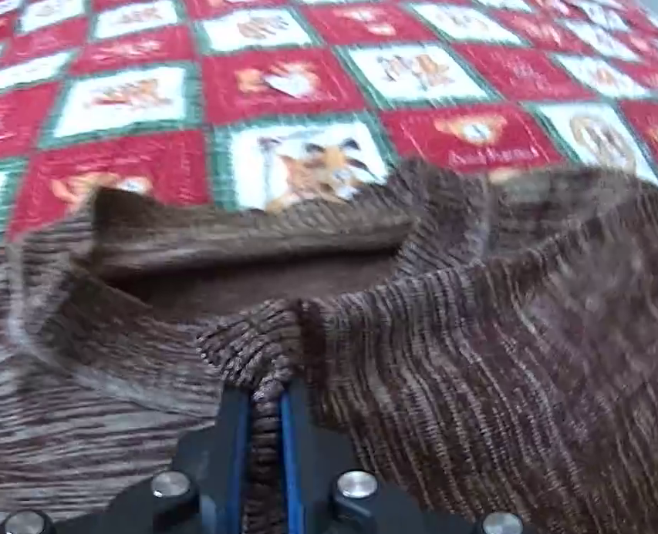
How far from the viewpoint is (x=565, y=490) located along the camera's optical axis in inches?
4.58

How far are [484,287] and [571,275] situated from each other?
4.0 cm

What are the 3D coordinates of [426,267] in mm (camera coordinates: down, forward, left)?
(0, 169, -35)

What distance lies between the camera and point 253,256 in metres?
0.167

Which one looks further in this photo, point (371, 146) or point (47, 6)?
point (47, 6)

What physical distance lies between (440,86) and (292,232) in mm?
175

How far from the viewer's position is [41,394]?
0.126 m

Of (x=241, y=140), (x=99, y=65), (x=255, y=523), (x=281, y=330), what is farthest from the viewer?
(x=99, y=65)

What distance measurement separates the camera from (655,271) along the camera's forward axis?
162 millimetres

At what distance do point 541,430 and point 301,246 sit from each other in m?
0.104

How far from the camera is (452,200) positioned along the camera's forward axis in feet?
0.610

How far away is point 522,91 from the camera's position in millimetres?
294

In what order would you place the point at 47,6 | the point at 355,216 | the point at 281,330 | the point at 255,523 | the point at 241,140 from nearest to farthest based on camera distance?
the point at 255,523
the point at 281,330
the point at 355,216
the point at 241,140
the point at 47,6

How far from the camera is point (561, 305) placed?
0.154 meters

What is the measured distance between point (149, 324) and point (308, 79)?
7.74 inches

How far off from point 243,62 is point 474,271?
0.220 metres

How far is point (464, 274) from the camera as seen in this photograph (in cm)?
15.6

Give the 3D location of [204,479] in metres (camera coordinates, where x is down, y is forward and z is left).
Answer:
(0.038, 0.075, 0.021)

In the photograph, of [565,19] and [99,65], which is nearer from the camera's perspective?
[99,65]

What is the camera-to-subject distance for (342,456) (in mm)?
86

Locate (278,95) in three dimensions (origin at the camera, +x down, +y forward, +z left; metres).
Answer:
(-0.101, 0.263, 0.028)

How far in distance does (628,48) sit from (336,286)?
1.623 feet

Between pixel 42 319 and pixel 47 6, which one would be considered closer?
pixel 42 319
